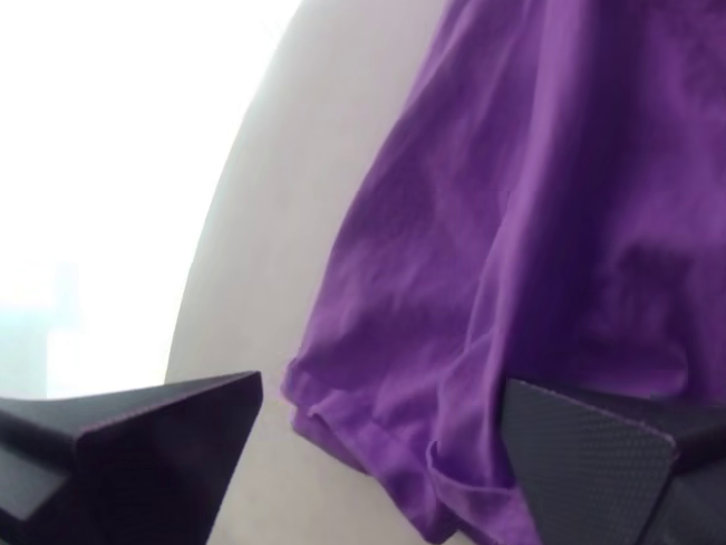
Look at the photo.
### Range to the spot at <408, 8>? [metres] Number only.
0.228

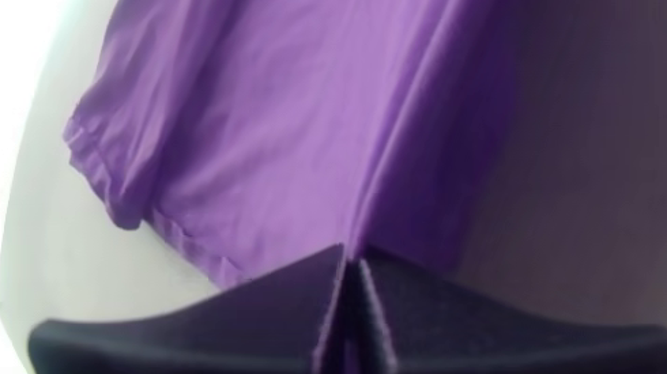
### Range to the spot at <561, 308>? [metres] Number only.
0.156

